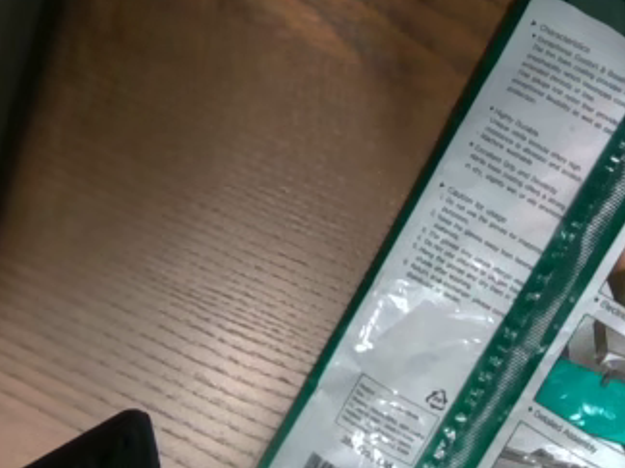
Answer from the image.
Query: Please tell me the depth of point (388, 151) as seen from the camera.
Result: 23.8 cm
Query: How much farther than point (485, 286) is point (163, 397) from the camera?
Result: 3.4 cm
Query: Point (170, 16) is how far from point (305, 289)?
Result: 11.4 cm
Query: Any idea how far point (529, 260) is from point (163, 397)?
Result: 15.4 cm
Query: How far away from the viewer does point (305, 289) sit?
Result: 24.9 cm
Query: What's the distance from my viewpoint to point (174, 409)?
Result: 26.2 cm
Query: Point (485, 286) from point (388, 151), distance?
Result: 6.3 cm
